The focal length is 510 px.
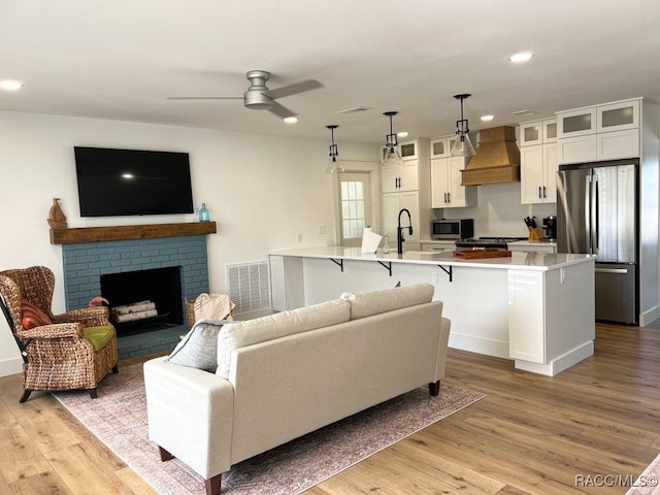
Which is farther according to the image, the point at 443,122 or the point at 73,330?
the point at 443,122

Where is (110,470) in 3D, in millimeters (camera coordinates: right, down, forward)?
(-1213, 1236, 2818)

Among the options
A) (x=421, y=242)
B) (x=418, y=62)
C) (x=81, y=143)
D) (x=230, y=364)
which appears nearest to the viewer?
(x=230, y=364)

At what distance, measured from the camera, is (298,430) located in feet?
9.21

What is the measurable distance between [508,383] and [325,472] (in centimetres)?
190

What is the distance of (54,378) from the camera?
3912mm

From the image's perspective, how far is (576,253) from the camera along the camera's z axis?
5.85 metres

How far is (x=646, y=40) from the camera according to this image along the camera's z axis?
334 cm

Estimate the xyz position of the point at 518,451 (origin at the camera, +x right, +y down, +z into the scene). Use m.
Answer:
(1.06, 1.15, 2.87)

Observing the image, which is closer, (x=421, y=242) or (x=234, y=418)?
(x=234, y=418)

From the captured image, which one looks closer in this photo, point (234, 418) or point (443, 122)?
point (234, 418)

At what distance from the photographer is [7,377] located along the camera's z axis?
15.3ft

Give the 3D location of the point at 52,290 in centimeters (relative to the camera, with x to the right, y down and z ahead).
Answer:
(-245, 38, 449)

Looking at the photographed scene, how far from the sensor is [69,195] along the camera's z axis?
5062 mm

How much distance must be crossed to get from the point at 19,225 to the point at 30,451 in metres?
2.43

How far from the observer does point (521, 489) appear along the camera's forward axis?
247 cm

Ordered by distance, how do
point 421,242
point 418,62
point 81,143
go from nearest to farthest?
point 418,62
point 81,143
point 421,242

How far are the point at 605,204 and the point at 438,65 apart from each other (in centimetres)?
301

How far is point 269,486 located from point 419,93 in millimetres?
3465

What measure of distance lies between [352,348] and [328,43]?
186 centimetres

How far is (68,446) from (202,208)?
3.25 metres

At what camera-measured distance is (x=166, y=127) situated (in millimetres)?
5707

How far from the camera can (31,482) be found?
9.02ft
